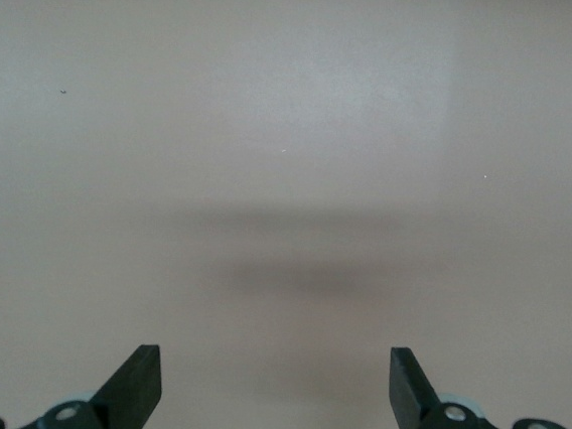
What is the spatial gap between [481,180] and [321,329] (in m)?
0.306

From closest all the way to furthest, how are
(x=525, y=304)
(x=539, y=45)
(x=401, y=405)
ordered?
(x=401, y=405)
(x=539, y=45)
(x=525, y=304)

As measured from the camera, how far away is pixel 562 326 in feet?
1.778

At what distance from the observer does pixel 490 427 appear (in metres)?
0.105

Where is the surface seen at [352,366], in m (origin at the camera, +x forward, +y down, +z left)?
(0.578, 0.225, -0.100)

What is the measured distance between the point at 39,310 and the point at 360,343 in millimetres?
482

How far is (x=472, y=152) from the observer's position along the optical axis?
0.506 m

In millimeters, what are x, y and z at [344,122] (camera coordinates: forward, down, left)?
(512, -122, -78)

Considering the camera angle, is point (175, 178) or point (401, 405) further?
point (175, 178)

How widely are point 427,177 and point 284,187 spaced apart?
7.63 inches

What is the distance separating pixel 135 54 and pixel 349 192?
33.9cm

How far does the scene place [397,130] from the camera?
20.02 inches

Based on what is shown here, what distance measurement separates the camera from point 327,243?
546 mm

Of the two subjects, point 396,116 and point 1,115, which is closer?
point 396,116

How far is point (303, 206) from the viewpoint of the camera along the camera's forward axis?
53.9 cm

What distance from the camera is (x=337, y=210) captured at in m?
0.536

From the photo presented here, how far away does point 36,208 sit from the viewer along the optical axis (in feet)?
1.869

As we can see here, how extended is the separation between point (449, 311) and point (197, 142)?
426 millimetres

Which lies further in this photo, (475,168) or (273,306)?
(273,306)

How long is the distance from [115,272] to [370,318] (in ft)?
1.236

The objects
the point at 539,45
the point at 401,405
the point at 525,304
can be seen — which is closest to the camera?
the point at 401,405

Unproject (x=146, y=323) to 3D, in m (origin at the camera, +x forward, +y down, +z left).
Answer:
(0.591, 0.163, 0.208)

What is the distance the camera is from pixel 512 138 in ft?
1.635
